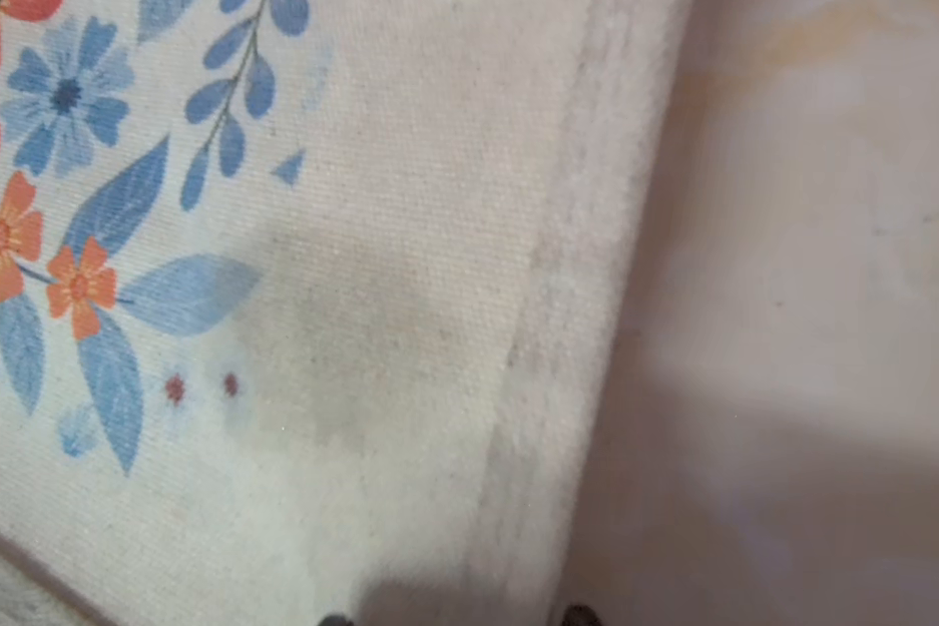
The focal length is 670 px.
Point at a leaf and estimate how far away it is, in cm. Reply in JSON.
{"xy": [191, 289], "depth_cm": 12.1}
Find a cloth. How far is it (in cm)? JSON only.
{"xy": [131, 256], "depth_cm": 12.9}
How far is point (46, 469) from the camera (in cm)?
13.8
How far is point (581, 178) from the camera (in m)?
0.091
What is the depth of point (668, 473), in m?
0.099
